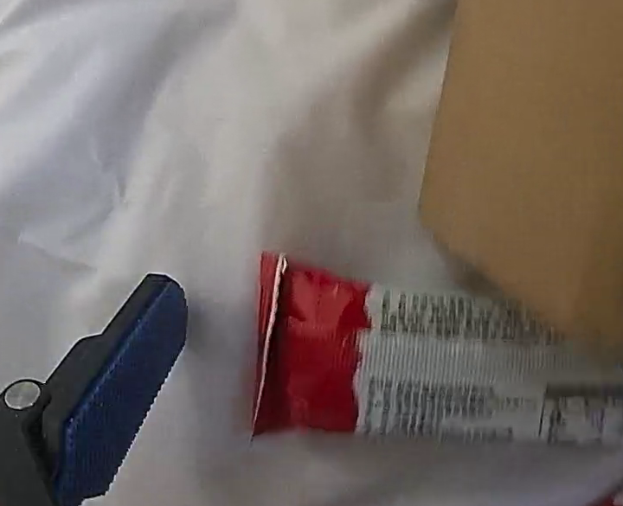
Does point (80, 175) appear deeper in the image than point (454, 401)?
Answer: yes
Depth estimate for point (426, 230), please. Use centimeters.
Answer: 12.7 cm
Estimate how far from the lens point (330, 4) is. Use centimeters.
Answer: 13.5 cm
